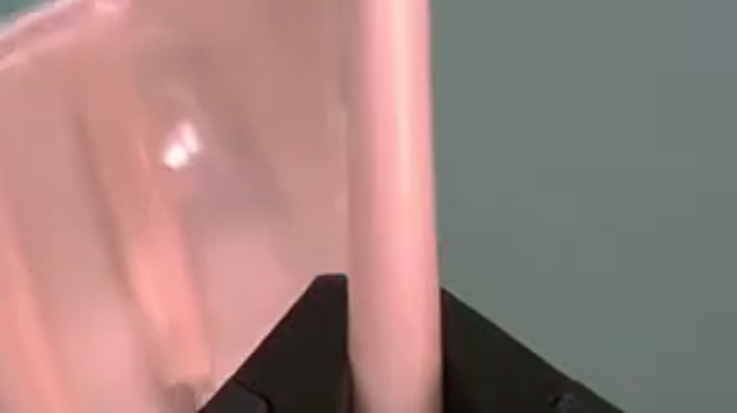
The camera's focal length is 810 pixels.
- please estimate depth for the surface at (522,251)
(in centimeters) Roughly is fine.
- 28 cm
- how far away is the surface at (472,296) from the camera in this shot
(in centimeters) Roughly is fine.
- 27 cm
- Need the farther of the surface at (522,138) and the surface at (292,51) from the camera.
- the surface at (522,138)
